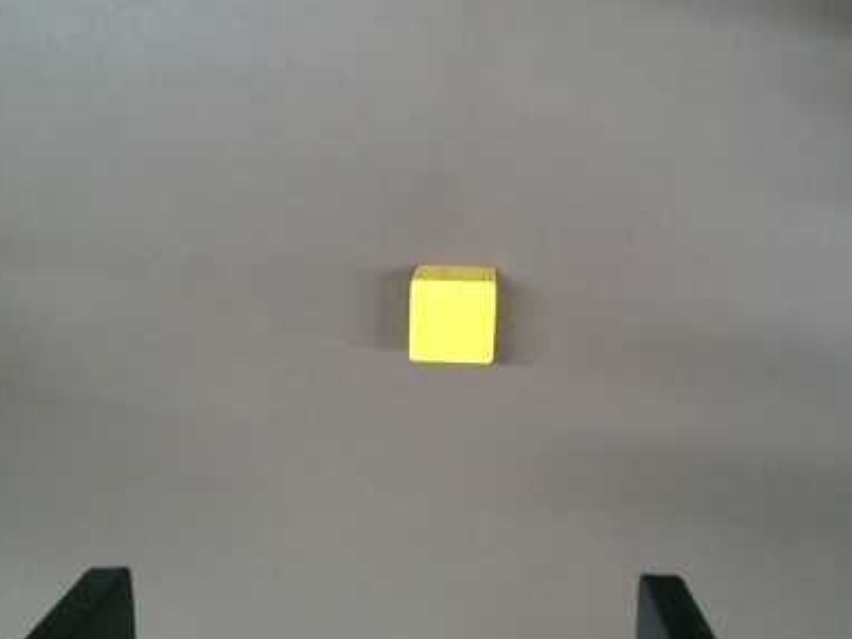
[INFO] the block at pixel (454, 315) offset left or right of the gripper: 1.6 cm right
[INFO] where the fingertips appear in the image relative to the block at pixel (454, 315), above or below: below
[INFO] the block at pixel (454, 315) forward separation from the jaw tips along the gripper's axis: 33.0 cm
